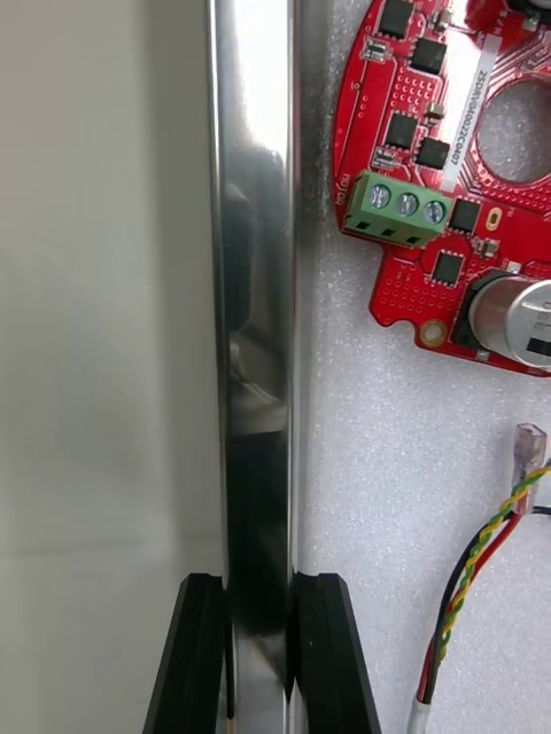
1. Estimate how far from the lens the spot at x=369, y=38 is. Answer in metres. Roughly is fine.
0.09 m
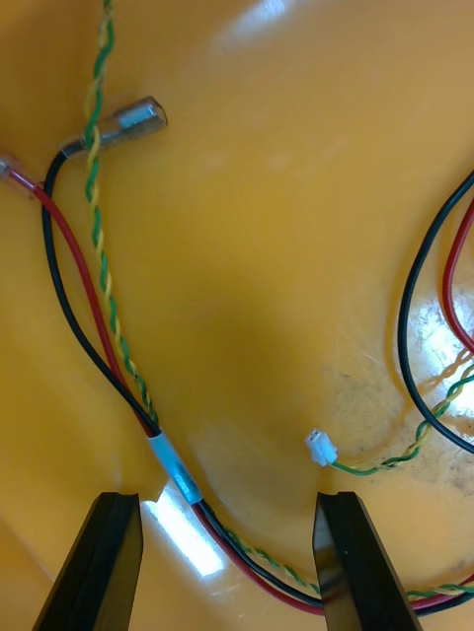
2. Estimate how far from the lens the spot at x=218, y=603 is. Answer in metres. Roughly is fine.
0.12 m
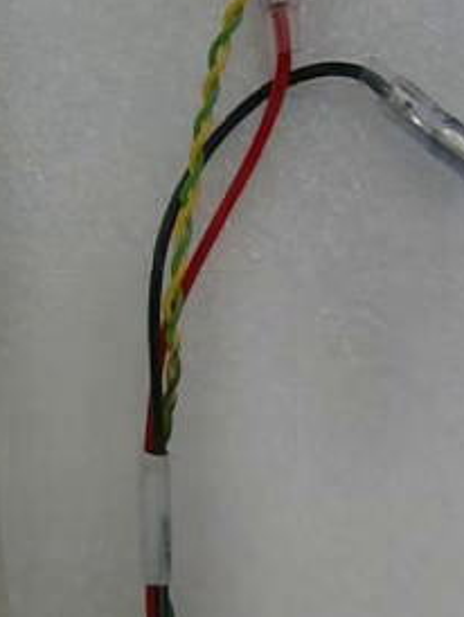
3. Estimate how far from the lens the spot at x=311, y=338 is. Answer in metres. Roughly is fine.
0.14 m
